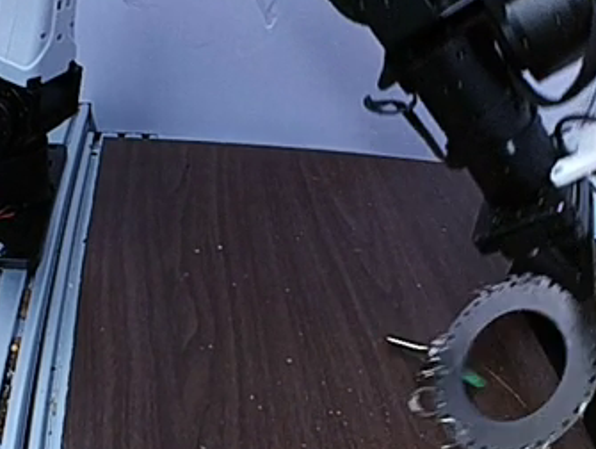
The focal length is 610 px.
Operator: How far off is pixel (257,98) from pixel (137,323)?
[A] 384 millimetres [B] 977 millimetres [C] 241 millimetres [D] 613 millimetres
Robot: [A]
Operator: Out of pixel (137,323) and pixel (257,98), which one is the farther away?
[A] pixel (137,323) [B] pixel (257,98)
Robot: [B]
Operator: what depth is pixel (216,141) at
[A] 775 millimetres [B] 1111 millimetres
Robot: [A]
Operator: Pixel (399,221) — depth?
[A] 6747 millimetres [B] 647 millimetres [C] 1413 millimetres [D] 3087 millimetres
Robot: [B]
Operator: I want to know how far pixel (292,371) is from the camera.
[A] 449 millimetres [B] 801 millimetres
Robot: [A]
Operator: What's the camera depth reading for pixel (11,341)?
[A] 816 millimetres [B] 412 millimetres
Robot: [B]
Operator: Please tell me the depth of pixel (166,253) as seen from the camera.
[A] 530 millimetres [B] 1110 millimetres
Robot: [A]
